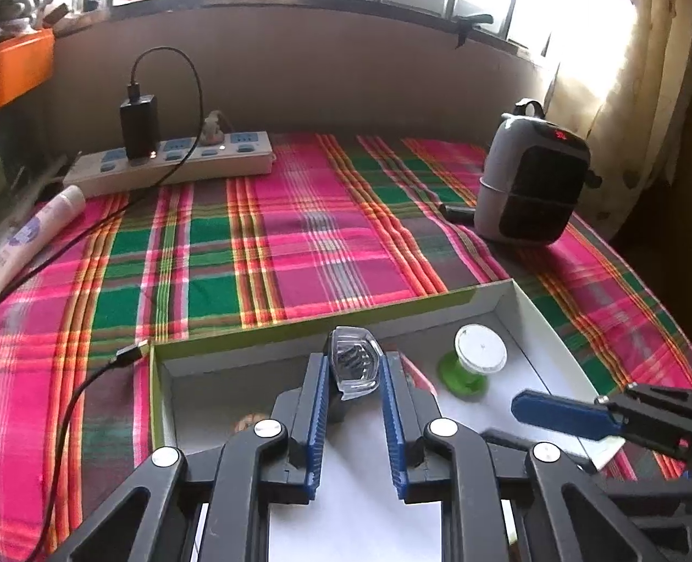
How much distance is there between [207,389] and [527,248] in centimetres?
33.3

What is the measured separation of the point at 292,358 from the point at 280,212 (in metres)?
0.16

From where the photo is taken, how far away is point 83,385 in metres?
0.14

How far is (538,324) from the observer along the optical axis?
21.0cm

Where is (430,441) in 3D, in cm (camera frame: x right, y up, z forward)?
(2.1, -4.0, 7.5)

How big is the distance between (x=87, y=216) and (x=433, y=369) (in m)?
0.35

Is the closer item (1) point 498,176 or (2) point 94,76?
(1) point 498,176

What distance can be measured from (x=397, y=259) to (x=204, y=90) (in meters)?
0.38

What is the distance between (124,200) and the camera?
0.30 metres

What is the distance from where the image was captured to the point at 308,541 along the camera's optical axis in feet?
0.41

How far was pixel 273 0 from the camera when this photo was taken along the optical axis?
35.6 cm

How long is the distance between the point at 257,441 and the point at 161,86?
0.51 m

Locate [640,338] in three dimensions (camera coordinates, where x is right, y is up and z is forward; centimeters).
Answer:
(31.2, -6.2, 25.6)

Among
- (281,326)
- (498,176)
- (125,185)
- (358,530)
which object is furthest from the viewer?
(125,185)

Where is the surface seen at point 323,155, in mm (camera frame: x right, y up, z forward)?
(-30, 163, 419)

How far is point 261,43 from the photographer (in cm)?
39.3

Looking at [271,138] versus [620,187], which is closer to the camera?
[271,138]

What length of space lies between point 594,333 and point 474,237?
0.16m

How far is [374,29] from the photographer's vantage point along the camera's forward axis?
0.42m

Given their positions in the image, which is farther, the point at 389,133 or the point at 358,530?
the point at 389,133

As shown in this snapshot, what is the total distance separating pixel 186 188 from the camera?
323 mm

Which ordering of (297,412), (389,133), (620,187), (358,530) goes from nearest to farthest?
1. (297,412)
2. (358,530)
3. (389,133)
4. (620,187)

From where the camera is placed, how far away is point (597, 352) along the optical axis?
0.24 metres
